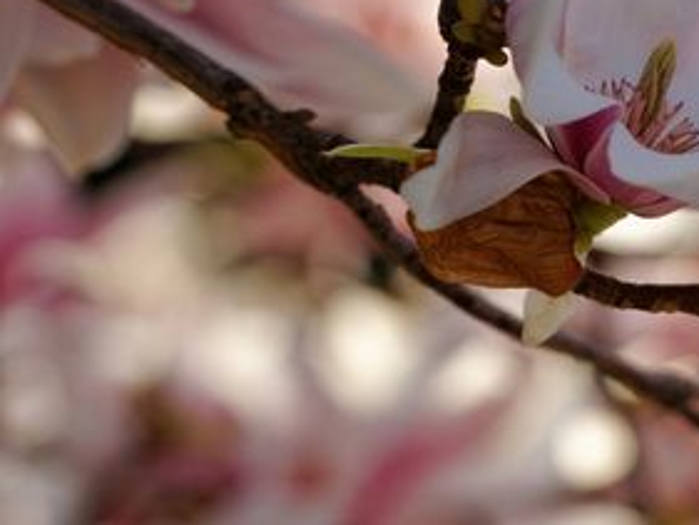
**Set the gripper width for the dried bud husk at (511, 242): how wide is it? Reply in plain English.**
About 17 millimeters.

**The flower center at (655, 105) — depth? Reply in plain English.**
Roughly 717 millimeters.

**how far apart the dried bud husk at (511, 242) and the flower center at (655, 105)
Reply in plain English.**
Straight line: 41 millimeters.

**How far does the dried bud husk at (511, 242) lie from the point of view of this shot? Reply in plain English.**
I'd say 705 millimeters.

